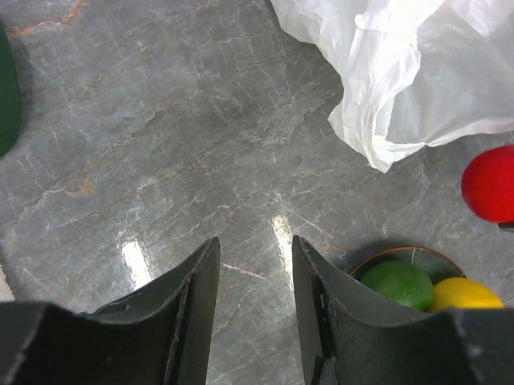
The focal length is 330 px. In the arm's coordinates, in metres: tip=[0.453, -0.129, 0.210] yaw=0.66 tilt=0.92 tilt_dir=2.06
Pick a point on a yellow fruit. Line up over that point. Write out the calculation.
Yellow fruit: at (458, 292)
Spot straight below the gripper: (216, 227)
Error right in the picture ≈ 0.247 m
Error up in the picture ≈ -0.069 m
Picture right, in the arm's axes = (cos(yaw), sin(yaw)) = (cos(0.66), sin(0.66)) = (0.790, 0.613)
Picture up, in the arm's axes = (-sin(yaw), cos(yaw)) = (-0.613, 0.790)
Move = error right × picture right + error up × picture up = 0.247 × (0.790, 0.613) + (-0.069) × (-0.613, 0.790) = (0.237, 0.097) m
Target = tip + move = (0.453, -0.129) + (0.237, 0.097) = (0.690, -0.032) m
Length of the move = √(0.237² + 0.097²) = 0.256 m
Lined up before moving (within 0.02 m)? 0.256 ≥ 0.02, so no
